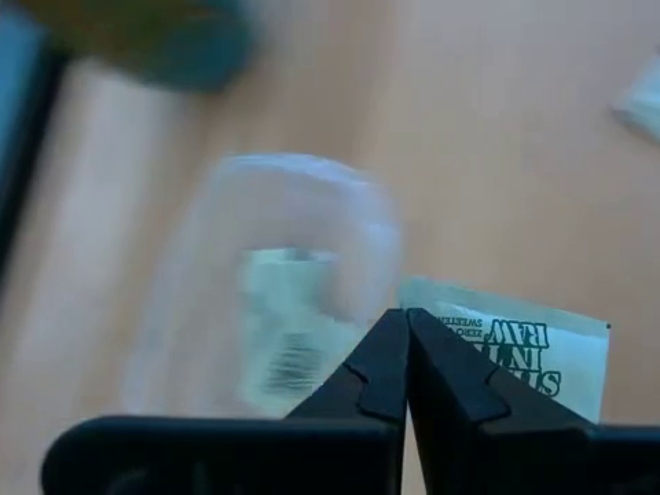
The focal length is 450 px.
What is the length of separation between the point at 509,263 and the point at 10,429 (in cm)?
31.2

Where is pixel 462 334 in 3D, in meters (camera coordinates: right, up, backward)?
(0.031, -0.020, -0.102)

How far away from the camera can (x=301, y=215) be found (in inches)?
9.11

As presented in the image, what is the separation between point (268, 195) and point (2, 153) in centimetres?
21.2

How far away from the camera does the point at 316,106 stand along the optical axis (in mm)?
241

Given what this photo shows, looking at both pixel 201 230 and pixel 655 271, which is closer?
pixel 655 271

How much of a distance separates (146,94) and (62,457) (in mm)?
298

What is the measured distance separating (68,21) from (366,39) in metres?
0.138

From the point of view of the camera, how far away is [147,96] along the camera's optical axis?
29.2 cm

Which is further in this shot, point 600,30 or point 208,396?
point 208,396

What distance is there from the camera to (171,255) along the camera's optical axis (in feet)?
0.853

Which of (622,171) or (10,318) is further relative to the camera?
(10,318)

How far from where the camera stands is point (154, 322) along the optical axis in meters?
0.255

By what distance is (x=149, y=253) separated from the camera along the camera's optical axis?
0.874ft

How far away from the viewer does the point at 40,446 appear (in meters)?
0.271

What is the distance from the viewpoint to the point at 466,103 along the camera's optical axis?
0.209 m

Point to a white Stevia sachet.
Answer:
(517, 356)

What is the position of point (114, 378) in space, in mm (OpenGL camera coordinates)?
(-123, -76, -259)
